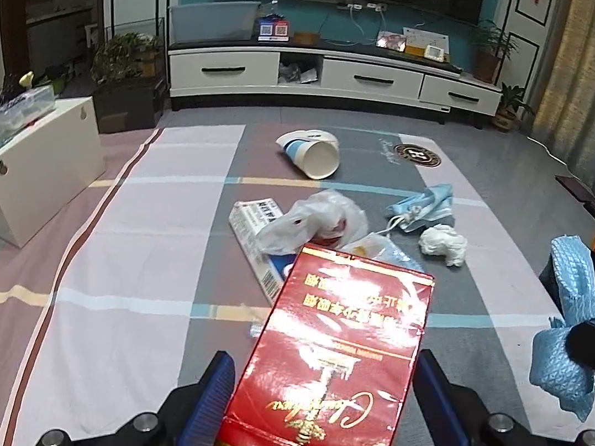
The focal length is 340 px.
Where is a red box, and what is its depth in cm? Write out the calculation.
Location: (336, 363)
Opposite edges: (254, 345), (406, 396)
Size in pixels = √((406 − 254)² + (396 − 345)²) = 160 px
Actual size ≈ 5.5 cm
Depth = focal length × actual size ÷ size in pixels = 340 × 5.5 ÷ 160 = 11.7 cm
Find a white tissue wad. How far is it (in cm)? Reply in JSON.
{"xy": [441, 245], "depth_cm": 33.4}
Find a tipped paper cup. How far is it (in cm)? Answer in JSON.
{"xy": [314, 153], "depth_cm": 41.5}
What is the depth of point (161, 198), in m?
0.375
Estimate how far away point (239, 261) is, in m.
0.317
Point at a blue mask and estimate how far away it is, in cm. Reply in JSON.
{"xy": [425, 206], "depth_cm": 36.1}
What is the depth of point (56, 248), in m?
0.294
